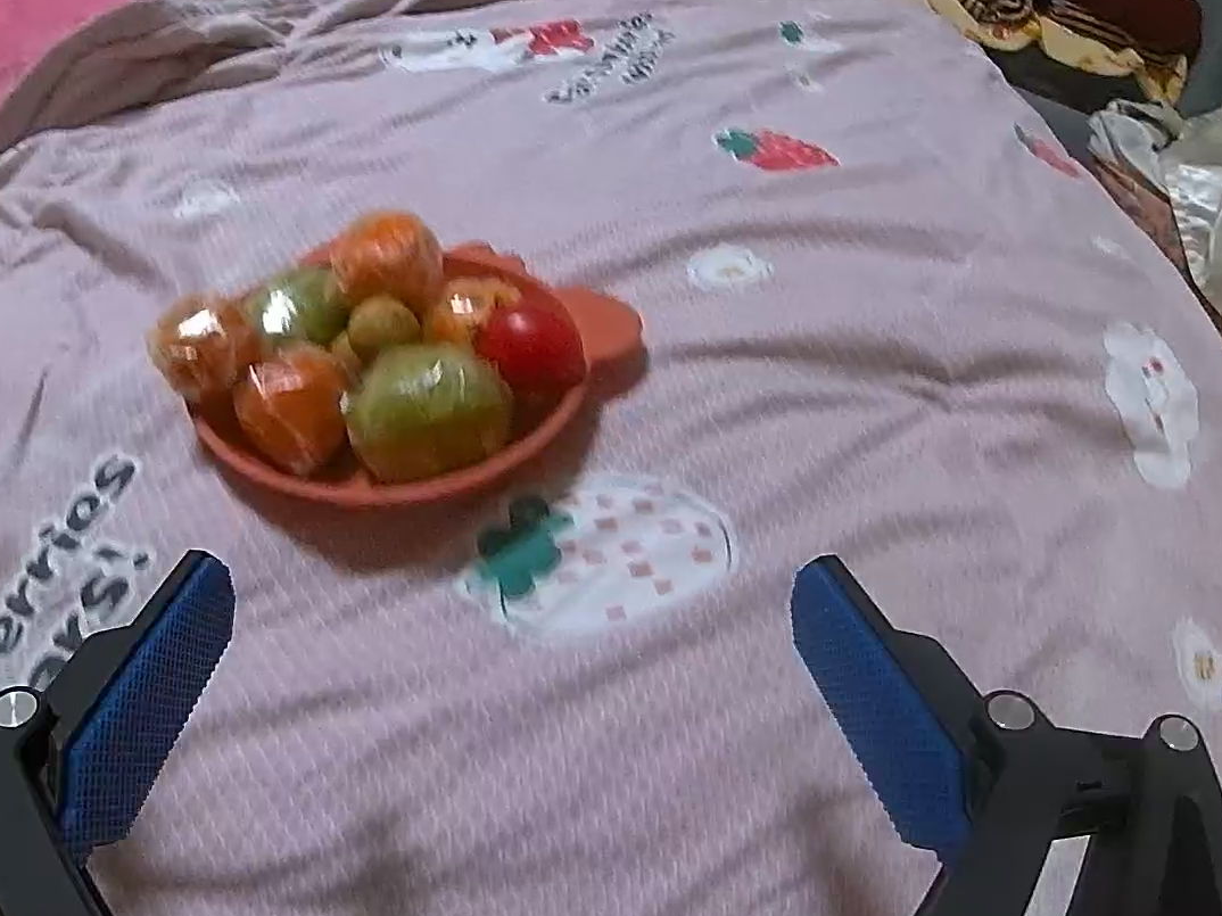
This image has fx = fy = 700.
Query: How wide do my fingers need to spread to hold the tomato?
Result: 34 mm
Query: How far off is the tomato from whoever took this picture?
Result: 213 mm
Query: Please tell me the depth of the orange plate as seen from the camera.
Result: 241 mm
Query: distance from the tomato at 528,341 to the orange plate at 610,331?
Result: 41 mm
